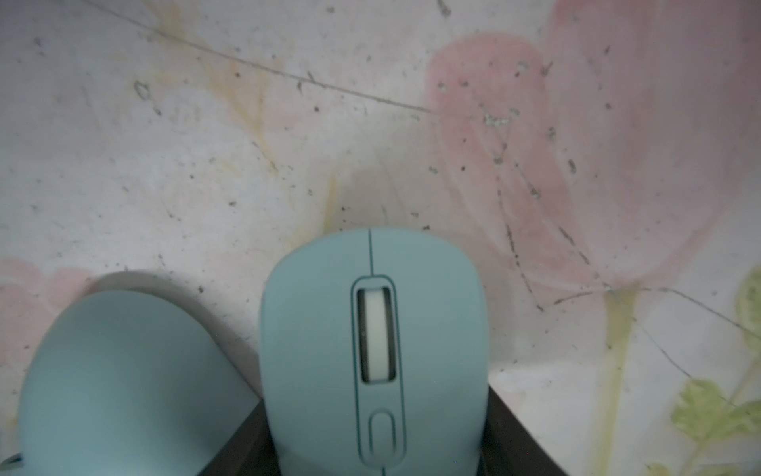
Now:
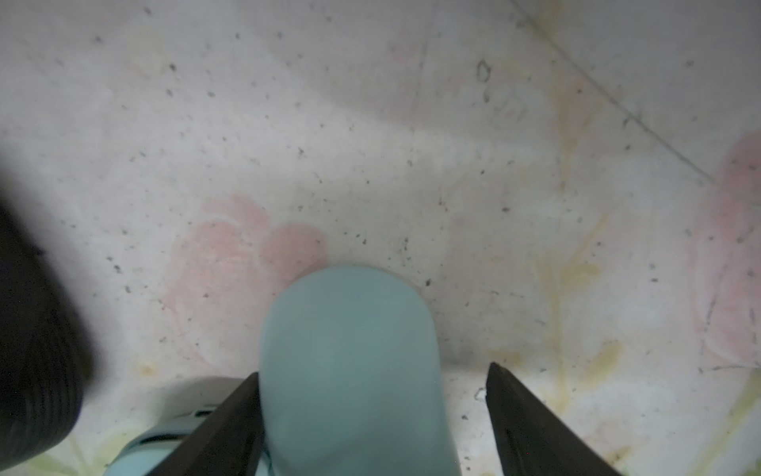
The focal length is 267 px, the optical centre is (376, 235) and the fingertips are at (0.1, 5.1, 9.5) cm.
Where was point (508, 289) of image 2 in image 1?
[279, 276]
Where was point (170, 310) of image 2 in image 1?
[5, 367]
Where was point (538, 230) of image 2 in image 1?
[274, 213]
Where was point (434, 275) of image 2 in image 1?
[202, 281]
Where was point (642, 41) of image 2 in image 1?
[270, 7]
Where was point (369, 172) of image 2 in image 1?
[97, 207]
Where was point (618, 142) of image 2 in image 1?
[303, 107]
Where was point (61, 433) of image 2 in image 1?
out of view
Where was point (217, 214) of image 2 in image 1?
out of view
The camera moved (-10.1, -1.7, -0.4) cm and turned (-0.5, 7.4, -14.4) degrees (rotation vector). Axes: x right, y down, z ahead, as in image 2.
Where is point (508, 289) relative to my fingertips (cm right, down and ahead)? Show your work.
Same point in image 1: (279, 276)
Lens distortion: small
Without the rotation = (279, 276) rotated by (0.5, -7.4, 14.4) degrees = (231, 245)
Disparity in x = 231 - 508 = -277 px
Pixels from centre = 231 - 376 = -145 px
Depth = (focal length * move right - pixels from centre * move ahead) / disparity = (267 * (-10.1) - (-145) * (-0.4)) / (-277) = (-2696.7 - 58) / (-277) = -2754.7 / (-277) = 9.9 cm
Right of the camera = (x - centre x) * depth / focal length = (508 - 376) * 9.9 / 267 = 4.9 cm
Down from the camera = (y - centre y) * depth / focal length = (289 - 235) * 9.9 / 267 = 2.0 cm
Offset = (right, down, depth) - fingertips = (4.9, 2.0, 9.9) - (0.1, 5.1, 9.5) = (4.8, -3.1, 0.4) cm
If I closed now, would that point be between the fingertips? no
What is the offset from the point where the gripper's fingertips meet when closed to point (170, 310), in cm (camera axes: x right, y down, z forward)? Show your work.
Same point in image 1: (5, 367)
Lens distortion: small
Without the rotation = (5, 367) rotated by (0.5, -7.4, 14.4) degrees = (-146, 271)
Disparity in x = -146 - 170 = -316 px
Pixels from centre = -146 - 376 = -522 px
Depth = (focal length * move right - pixels from centre * move ahead) / disparity = (267 * (-10.1) - (-522) * (-0.4)) / (-316) = (-2696.7 - 208.8) / (-316) = -2905.5 / (-316) = 9.2 cm
Right of the camera ≈ -7.1 cm
Down from the camera ≈ 2.4 cm
Offset = (right, down, depth) - fingertips = (-7.1, 2.4, 9.2) - (0.1, 5.1, 9.5) = (-7.2, -2.7, -0.3) cm
If I closed now, would that point be between the fingertips? no
